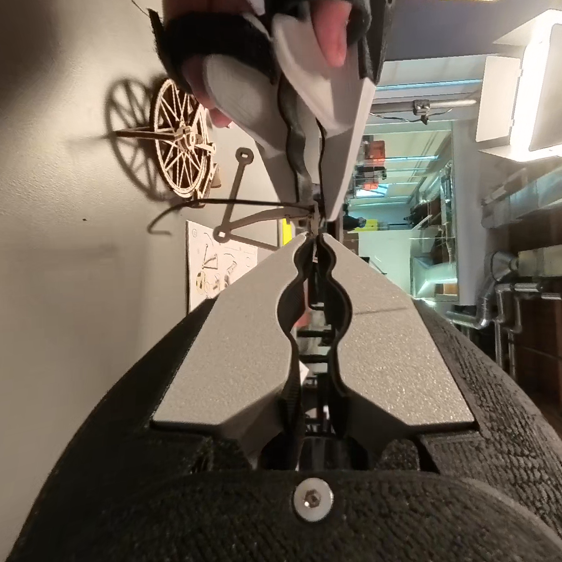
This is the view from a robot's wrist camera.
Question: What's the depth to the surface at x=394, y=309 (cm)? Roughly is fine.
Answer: Roughly 9 centimeters.

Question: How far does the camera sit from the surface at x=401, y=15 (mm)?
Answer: Roughly 1703 millimeters.

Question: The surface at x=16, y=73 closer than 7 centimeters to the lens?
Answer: No.

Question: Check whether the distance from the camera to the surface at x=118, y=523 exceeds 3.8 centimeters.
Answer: Yes.

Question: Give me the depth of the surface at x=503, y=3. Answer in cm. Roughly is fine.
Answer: Roughly 159 centimeters.

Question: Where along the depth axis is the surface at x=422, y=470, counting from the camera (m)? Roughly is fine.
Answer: Roughly 0.06 meters.

